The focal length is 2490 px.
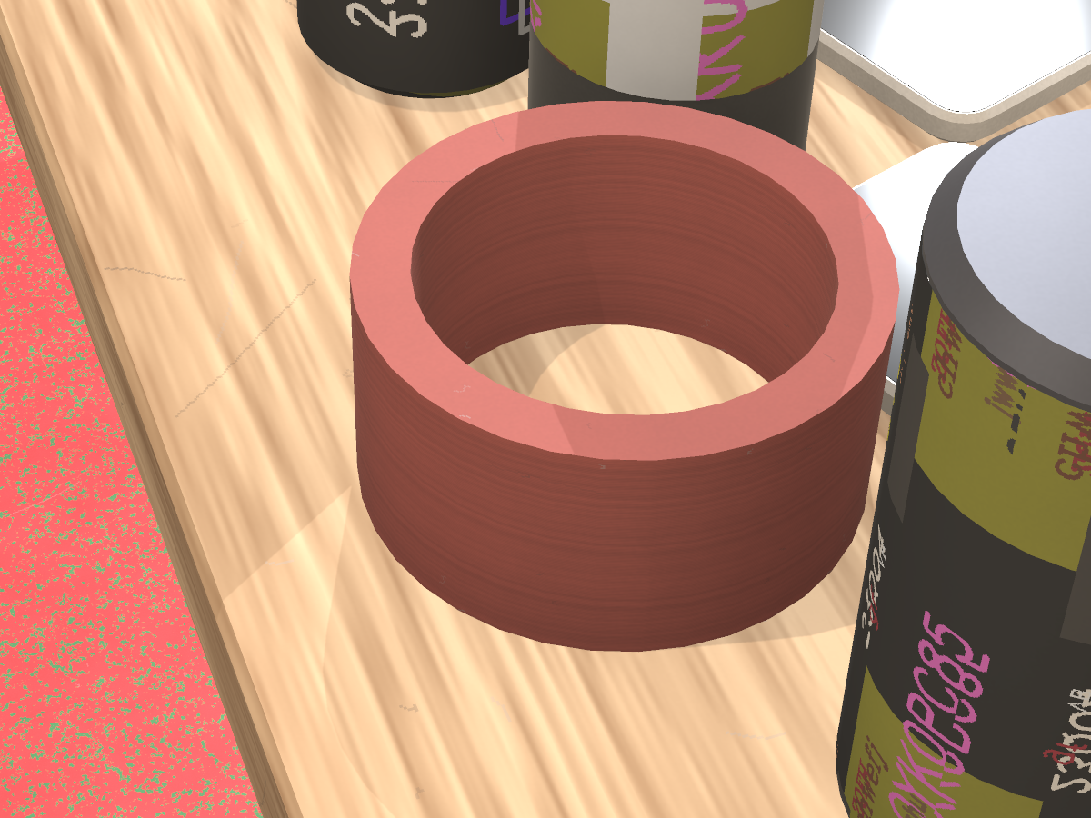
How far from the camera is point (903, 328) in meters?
0.491

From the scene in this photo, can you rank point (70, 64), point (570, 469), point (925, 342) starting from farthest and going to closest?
point (70, 64) → point (570, 469) → point (925, 342)

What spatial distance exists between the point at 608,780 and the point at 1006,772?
3.06 inches

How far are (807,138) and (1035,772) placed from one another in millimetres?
215

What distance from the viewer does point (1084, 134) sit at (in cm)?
35.1

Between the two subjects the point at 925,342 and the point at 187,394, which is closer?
the point at 925,342

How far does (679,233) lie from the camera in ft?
1.583

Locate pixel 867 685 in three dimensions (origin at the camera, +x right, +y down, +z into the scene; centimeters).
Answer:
(5.0, 4.3, 38.9)

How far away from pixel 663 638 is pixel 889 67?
0.173 metres

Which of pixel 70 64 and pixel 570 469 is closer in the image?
pixel 570 469

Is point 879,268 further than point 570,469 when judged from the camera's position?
Yes

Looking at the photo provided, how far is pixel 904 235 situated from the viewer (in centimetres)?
51.2

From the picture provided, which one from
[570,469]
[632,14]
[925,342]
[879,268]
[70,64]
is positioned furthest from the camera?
[70,64]

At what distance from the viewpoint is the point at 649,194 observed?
1.568 ft

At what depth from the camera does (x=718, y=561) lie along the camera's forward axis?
42.8 cm

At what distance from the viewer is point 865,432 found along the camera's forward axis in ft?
1.438

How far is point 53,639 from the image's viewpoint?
1551 mm

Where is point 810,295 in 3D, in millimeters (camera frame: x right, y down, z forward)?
(49, -21, 463)

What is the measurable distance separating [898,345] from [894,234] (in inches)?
1.35

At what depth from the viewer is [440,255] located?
1.521 feet

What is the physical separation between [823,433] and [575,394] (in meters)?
0.078

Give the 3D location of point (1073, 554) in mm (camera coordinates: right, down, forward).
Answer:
(71, 20, 334)

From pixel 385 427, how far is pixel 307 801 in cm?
6.6
